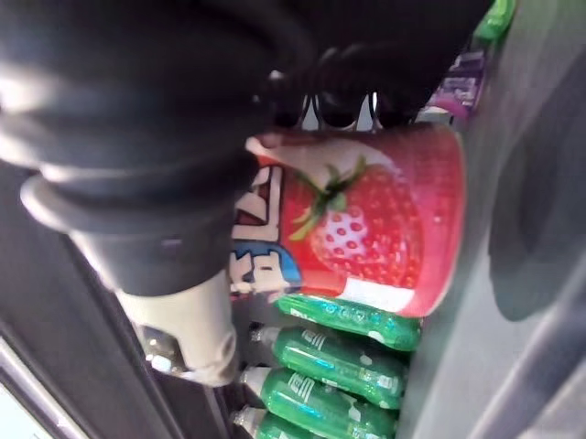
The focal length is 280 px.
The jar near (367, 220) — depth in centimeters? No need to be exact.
8 centimeters.
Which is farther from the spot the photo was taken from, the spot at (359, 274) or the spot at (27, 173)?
The spot at (27, 173).
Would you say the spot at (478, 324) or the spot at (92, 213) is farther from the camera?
The spot at (478, 324).
